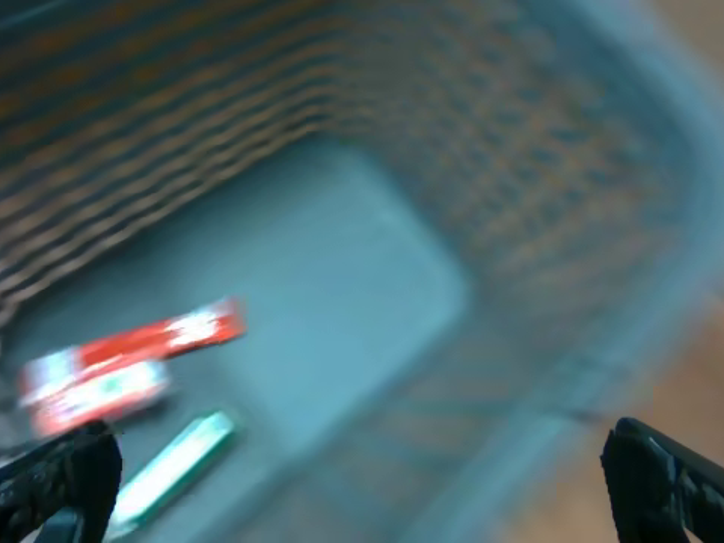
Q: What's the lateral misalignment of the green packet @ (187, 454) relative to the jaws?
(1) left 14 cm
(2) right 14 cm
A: (1) left 14 cm
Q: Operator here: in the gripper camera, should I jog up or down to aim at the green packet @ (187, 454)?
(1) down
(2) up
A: (1) down
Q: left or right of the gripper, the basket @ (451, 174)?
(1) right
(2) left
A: (1) right
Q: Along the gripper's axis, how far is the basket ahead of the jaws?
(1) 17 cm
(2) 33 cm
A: (2) 33 cm
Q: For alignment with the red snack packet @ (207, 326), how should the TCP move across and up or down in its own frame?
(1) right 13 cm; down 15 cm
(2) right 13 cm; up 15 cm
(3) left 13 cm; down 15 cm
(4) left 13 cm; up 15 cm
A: (3) left 13 cm; down 15 cm
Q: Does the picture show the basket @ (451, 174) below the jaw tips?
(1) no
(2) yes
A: (1) no
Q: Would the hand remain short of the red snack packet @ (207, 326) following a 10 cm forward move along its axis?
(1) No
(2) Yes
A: (2) Yes
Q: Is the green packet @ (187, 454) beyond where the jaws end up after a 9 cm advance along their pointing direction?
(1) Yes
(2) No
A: (1) Yes
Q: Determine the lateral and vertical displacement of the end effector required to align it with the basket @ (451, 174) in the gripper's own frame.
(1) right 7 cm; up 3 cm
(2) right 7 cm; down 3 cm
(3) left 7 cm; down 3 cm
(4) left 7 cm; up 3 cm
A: (2) right 7 cm; down 3 cm
